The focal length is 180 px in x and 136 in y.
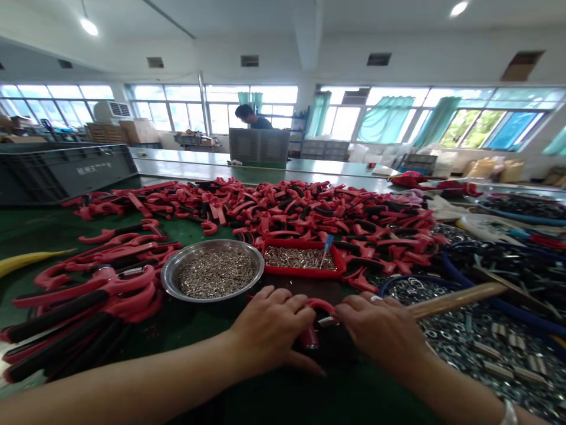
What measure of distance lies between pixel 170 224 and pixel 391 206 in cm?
74.4

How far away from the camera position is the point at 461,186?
1.083 meters

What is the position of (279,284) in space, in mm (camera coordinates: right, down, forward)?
(-8, 187, 356)

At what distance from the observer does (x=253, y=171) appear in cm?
152.8

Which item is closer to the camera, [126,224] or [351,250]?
[351,250]

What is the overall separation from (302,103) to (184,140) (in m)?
4.020

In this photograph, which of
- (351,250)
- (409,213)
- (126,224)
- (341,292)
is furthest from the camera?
(409,213)

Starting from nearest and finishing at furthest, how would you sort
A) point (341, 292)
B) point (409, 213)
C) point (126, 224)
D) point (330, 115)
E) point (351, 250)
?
point (341, 292) < point (351, 250) < point (126, 224) < point (409, 213) < point (330, 115)

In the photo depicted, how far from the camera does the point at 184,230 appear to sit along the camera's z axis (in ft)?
1.735

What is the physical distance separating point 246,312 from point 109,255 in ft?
1.132

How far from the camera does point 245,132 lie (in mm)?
1783

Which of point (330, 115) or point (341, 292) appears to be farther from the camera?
point (330, 115)

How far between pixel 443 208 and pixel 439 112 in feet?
18.725

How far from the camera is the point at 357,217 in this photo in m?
0.646

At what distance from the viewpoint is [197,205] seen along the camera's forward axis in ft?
2.197

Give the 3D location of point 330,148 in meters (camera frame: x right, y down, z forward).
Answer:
(1.231, -2.234, 4.966)

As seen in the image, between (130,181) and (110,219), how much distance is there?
0.668 m

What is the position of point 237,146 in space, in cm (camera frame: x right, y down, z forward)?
(-46.0, -87.1, 181.6)

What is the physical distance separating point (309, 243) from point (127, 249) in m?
0.424

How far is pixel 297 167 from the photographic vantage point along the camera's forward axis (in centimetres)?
567.3

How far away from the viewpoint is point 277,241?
0.469m

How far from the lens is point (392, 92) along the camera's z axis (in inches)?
182.75
